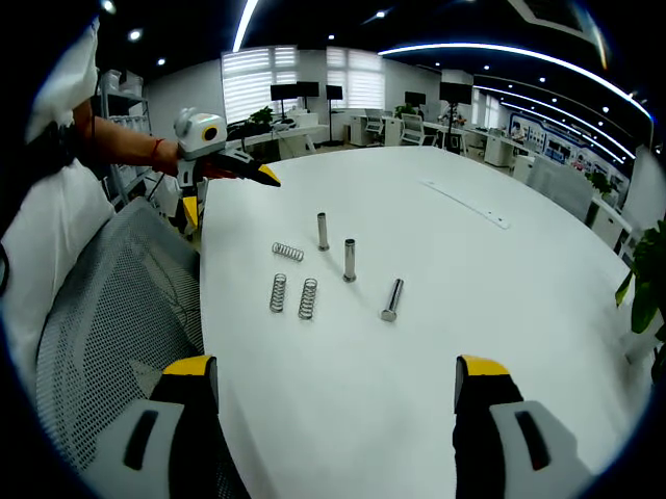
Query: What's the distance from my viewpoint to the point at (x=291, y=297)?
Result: 10.4 in
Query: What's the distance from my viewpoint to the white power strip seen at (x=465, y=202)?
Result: 18.9 in
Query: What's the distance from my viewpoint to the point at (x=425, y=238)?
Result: 14.0 in
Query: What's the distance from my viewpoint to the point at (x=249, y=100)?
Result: 130.8 in
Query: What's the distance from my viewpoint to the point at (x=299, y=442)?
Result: 5.3 in
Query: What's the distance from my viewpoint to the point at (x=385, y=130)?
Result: 141.4 in
